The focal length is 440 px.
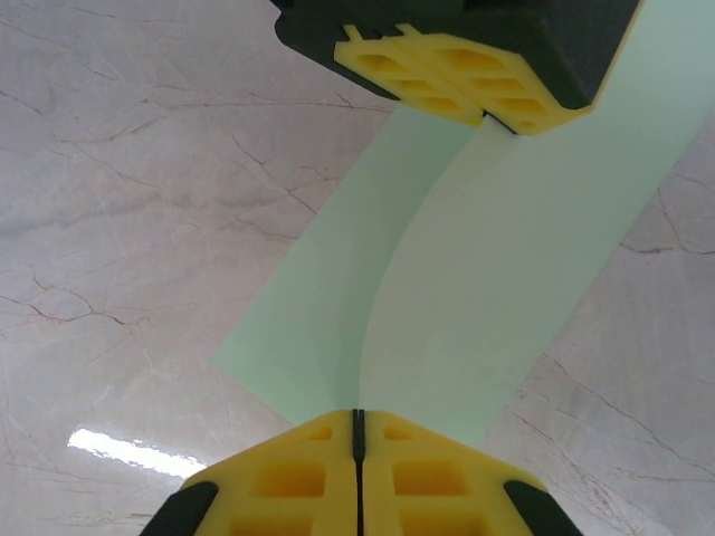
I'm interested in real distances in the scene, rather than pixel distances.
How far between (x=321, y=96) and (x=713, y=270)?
161 mm

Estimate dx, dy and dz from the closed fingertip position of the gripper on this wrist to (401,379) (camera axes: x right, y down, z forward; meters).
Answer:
(0.016, 0.003, 0.060)

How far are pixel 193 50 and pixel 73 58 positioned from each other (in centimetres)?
4.5

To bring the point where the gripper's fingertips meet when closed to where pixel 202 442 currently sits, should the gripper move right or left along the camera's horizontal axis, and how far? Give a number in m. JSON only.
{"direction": "left", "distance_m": 0.054}

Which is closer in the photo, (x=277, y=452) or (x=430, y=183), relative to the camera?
(x=277, y=452)

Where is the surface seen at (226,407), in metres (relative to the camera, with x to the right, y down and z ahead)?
(-0.044, 0.048, 0.154)

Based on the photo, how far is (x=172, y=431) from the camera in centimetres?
15.3

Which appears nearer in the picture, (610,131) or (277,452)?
(277,452)

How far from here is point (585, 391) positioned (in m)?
0.158

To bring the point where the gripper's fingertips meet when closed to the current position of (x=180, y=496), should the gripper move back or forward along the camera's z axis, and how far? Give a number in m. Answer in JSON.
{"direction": "back", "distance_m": 0.033}

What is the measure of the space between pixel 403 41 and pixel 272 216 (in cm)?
9.8

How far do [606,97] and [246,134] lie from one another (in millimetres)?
136

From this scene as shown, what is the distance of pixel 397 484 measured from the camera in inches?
2.74

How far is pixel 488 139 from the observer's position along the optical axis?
0.529 feet

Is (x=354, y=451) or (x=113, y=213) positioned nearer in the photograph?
(x=354, y=451)

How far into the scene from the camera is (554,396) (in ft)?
0.518

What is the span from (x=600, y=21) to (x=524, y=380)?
0.122m

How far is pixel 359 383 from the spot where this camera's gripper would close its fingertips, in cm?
6.3

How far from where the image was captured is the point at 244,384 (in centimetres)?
15.5

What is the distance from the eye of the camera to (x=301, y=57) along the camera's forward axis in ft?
0.543

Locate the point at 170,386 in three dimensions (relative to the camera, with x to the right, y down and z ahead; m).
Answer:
(-0.064, 0.041, 0.154)

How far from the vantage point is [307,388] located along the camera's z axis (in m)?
0.156

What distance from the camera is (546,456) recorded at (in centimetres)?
15.6

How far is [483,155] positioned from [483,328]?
63mm

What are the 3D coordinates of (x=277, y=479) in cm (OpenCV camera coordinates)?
(-1.2, 3.4, 7.0)
